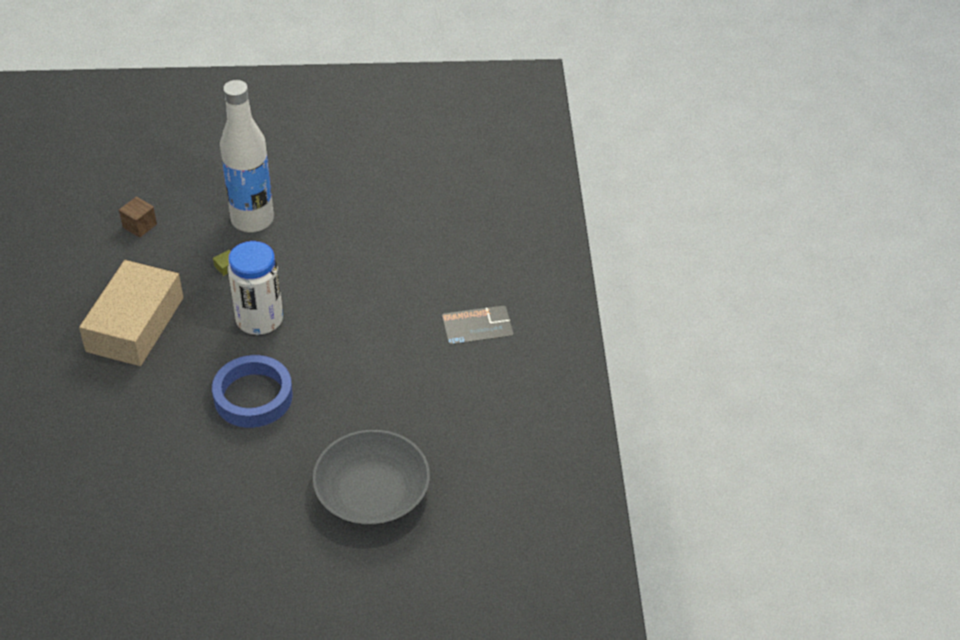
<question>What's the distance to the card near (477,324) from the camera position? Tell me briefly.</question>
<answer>Close to 2.01 m.</answer>
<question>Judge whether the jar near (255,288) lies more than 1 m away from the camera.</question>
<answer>Yes.</answer>
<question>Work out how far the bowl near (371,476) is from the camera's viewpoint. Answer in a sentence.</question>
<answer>It's roughly 1.84 m from the lens.</answer>
